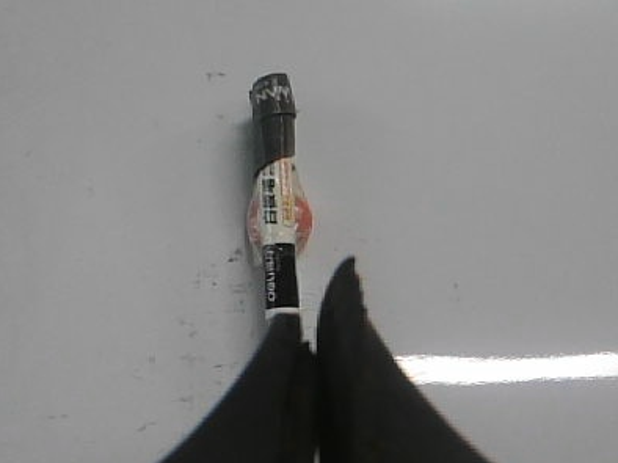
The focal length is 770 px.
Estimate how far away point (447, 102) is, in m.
0.377
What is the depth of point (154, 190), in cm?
36.8
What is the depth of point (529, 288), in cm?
35.1
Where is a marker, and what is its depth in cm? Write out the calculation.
Position in the image: (278, 209)
Opposite edges: (251, 196), (303, 196)
Size in pixels = 303 - 251 = 52 px
Actual size: about 2.3 cm
Distance from the camera = focal length * actual size / size in pixels = 770 * 2.3 / 52 = 34.1 cm
